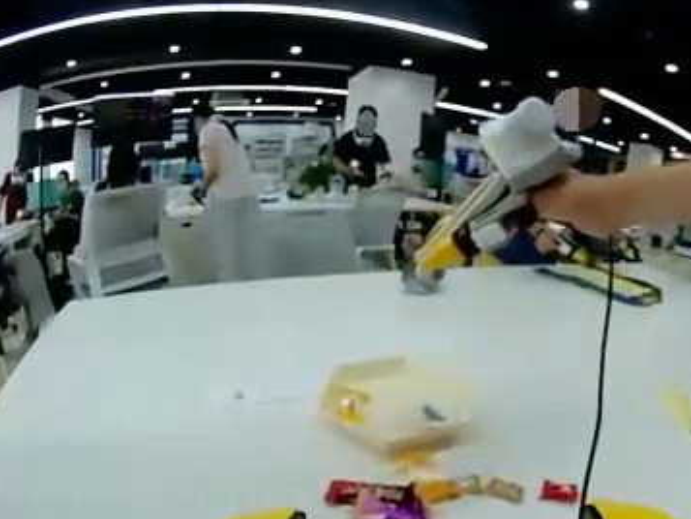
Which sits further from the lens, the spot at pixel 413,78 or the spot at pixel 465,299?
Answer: the spot at pixel 413,78
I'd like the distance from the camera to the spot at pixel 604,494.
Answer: 346 millimetres
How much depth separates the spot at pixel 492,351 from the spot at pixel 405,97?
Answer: 4912 millimetres
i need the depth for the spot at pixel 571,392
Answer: 576 millimetres
